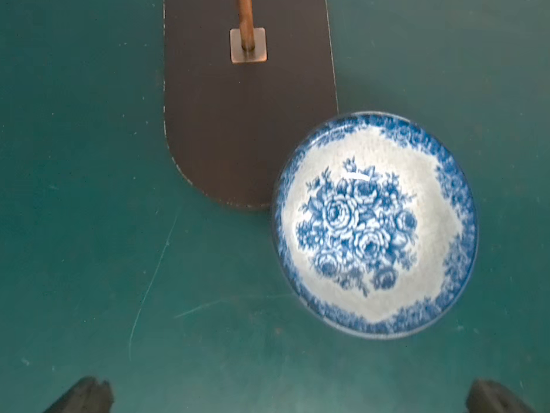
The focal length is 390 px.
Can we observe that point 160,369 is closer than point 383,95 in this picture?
Yes

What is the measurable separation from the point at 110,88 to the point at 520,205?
1.005 feet

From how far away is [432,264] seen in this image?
232mm

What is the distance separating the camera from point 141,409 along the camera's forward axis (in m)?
0.25

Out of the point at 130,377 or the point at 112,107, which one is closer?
the point at 130,377

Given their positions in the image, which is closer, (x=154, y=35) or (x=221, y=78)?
(x=221, y=78)

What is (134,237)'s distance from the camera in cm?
27.0

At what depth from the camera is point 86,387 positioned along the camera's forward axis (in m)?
0.09

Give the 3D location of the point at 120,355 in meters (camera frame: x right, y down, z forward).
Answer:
(-0.097, 0.087, 0.256)

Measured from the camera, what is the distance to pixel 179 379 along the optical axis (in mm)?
253

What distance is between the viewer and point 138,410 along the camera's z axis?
25.0cm

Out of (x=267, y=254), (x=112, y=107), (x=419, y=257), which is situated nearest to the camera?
(x=419, y=257)

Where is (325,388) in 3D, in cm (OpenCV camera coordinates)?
(3.2, 10.6, 25.2)

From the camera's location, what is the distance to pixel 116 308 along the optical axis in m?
0.26

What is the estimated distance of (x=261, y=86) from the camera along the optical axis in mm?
270

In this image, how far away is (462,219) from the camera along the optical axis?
0.22 metres

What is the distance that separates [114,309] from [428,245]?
0.20 metres

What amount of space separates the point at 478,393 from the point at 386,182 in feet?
0.57

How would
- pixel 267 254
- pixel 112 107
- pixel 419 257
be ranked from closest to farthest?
pixel 419 257, pixel 267 254, pixel 112 107

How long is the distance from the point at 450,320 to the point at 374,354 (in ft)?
0.18

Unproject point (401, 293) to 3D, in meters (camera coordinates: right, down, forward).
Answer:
(0.075, 0.048, 0.233)

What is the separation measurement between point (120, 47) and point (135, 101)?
4.4cm

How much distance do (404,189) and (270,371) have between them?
13.8 cm
